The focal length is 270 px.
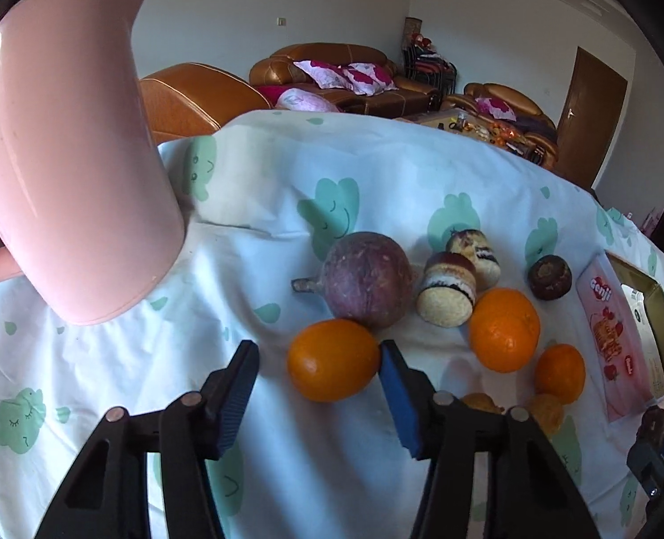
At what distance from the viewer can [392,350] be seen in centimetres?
10.4

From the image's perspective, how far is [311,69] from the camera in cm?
179.4

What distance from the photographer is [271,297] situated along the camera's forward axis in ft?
0.479

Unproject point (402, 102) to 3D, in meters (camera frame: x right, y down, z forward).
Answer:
(0.708, -1.627, 2.231)

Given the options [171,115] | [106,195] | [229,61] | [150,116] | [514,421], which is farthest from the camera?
[229,61]

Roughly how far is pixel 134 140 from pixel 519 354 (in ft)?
0.801

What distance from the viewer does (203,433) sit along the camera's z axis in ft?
0.202

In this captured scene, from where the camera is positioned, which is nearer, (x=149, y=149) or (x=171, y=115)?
(x=149, y=149)

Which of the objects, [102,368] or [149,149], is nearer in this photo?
[102,368]

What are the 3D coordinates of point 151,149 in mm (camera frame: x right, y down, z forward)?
(-118, -81, 139)

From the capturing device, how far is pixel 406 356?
0.448 feet

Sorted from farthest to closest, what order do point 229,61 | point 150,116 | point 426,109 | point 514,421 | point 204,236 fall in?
point 426,109
point 229,61
point 150,116
point 204,236
point 514,421

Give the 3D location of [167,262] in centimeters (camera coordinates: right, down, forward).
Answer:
(-11.2, -0.6, 16.2)

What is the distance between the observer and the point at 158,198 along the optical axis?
151mm

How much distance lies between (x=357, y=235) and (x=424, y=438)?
96mm

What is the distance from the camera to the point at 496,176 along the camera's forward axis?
7.38 inches

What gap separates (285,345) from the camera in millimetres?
130

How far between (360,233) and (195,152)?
0.520ft

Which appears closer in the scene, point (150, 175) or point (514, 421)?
point (514, 421)

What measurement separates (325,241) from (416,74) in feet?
13.495

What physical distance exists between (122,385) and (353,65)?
305.9cm

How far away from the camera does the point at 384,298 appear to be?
11.6 centimetres

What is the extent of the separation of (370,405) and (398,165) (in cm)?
16.0
